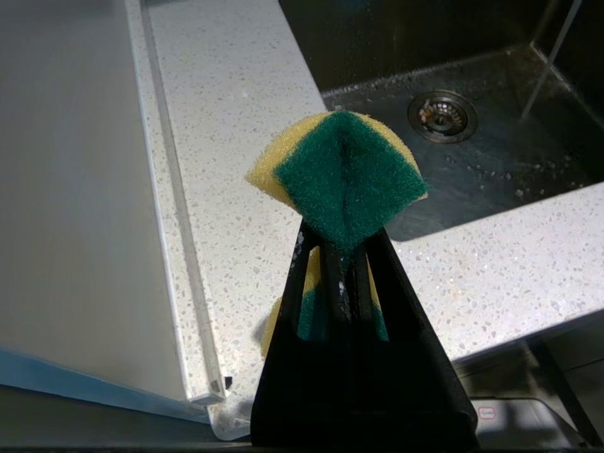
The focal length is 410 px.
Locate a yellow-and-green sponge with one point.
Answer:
(340, 170)

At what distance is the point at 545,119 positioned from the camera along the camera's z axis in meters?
0.694

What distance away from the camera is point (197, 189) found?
0.373m

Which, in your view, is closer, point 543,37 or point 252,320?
point 252,320

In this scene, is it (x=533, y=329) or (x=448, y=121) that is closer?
(x=533, y=329)

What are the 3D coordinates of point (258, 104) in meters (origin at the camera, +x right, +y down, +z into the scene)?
(-0.045, -0.126, 0.423)

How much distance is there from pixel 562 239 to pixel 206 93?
0.367 m

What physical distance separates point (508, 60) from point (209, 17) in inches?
22.22

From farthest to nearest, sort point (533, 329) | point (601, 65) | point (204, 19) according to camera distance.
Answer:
point (601, 65)
point (204, 19)
point (533, 329)

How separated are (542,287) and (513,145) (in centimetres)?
43.1

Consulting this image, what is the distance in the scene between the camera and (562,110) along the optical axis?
703 millimetres

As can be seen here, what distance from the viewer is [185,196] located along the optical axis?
369 millimetres

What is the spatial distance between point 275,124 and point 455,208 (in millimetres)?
334

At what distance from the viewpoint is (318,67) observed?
673 millimetres

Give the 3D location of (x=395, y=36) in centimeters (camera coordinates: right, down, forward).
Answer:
(15.3, -31.0, 66.8)

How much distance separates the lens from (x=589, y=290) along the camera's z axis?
1.027ft

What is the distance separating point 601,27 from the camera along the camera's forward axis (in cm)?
64.8

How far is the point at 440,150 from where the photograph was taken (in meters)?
0.668
